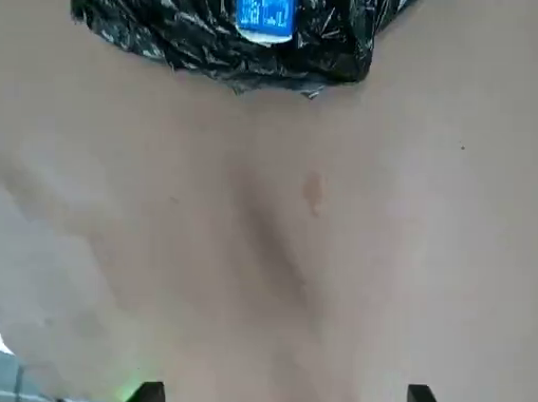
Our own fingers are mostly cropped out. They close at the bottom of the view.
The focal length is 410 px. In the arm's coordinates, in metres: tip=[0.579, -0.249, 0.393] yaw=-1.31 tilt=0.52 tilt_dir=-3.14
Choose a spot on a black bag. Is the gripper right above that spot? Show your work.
Black bag: pixel (189, 34)
Spot straight below the gripper: (357, 103)
Offset right in the image: about -0.182 m
Offset up in the image: about 0.072 m
Image right, in the arm's axes = (cos(yaw), sin(yaw)) = (cos(-1.31), sin(-1.31)) = (0.258, -0.966)
Image up, in the arm's axes = (-sin(yaw), cos(yaw)) = (0.966, 0.258)
Move = offset right * image right + offset up * image up = -0.182 * (0.258, -0.966) + 0.072 * (0.966, 0.258) = (0.023, 0.194) m
Target = tip + move = (0.579, -0.249) + (0.023, 0.194) = (0.602, -0.055) m
Length of the move = sqrt(0.023^2 + 0.194^2) = 0.195 m
Lined up (within 0.02 m)? 0.195 >= 0.02, so no
